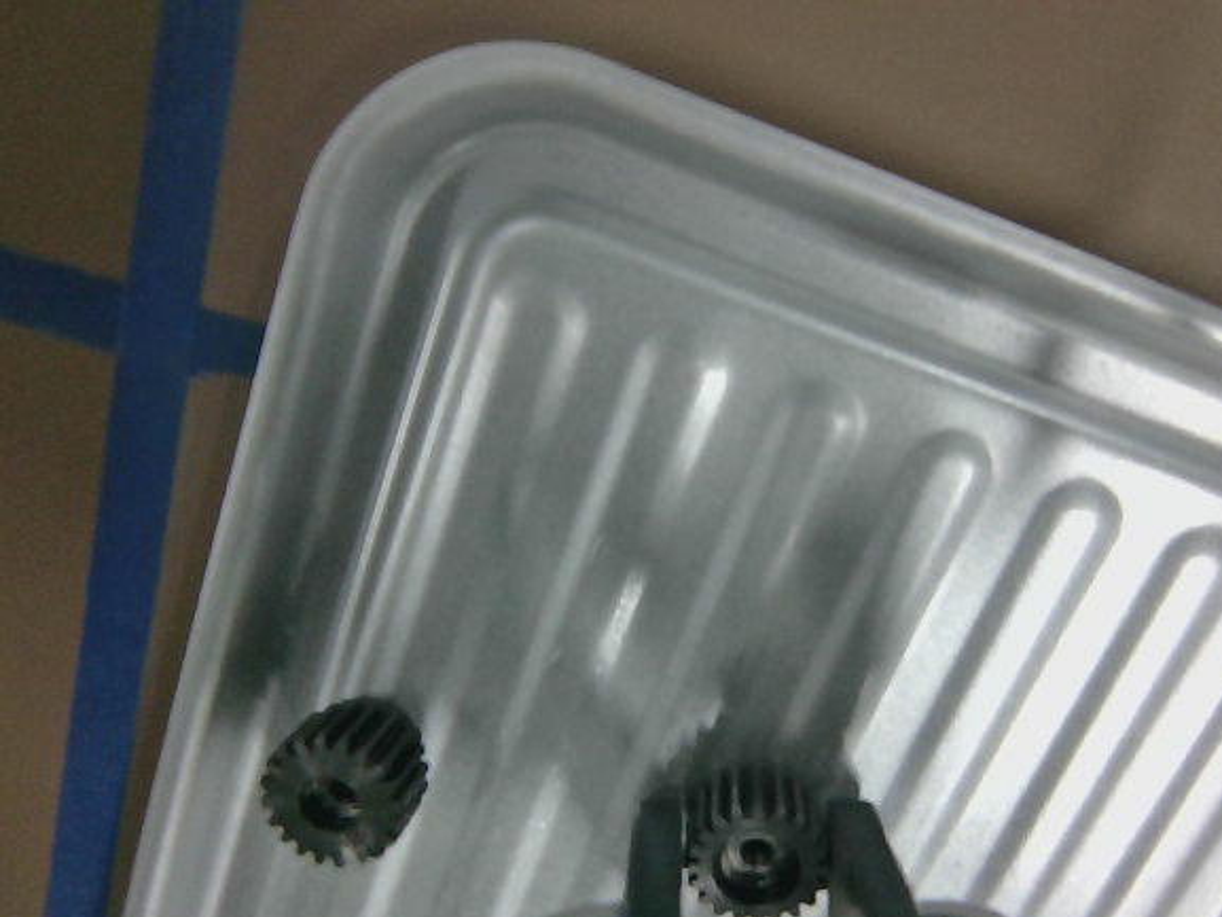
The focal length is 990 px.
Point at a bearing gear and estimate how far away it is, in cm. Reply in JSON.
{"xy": [346, 782], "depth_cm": 13.9}
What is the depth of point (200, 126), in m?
0.128
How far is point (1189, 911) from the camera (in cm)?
16.2
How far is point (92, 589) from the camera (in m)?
0.148
